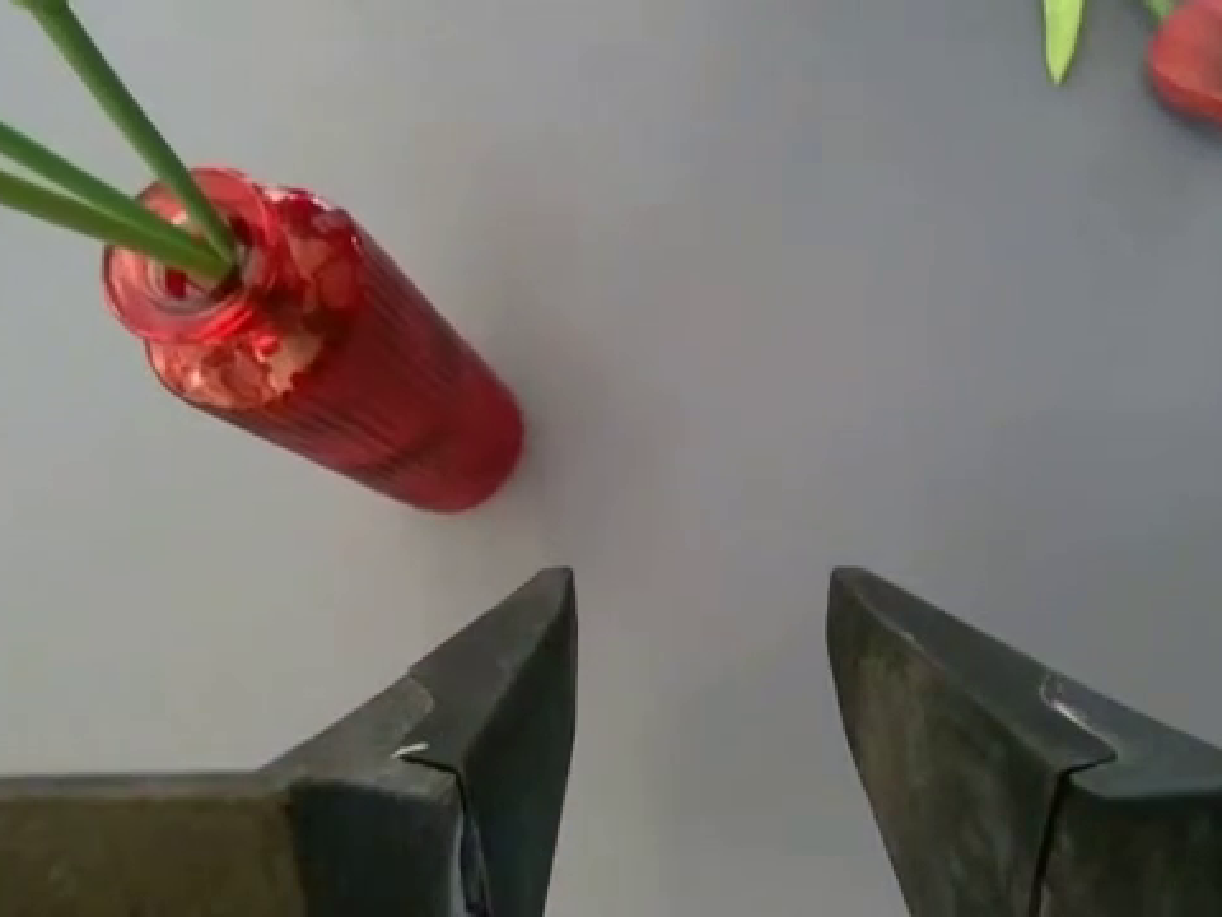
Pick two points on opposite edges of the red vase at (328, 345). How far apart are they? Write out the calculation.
True span: about 4.8 cm
Edges: (240, 427), (403, 277)
Apparent span = sqrt((403 - 240)^2 + (427 - 277)^2) = 222 px
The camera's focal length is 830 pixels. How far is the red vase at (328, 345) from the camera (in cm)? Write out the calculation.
Depth = focal length * true span / apparent span = 830 * 4.8 / 222 = 17.9 cm
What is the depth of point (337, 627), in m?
0.27
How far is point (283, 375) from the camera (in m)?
0.16
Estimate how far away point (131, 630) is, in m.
0.28
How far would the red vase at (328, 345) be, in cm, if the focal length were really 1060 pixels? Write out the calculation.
Depth = focal length * true span / apparent span = 1060 * 4.8 / 222 = 22.9 cm
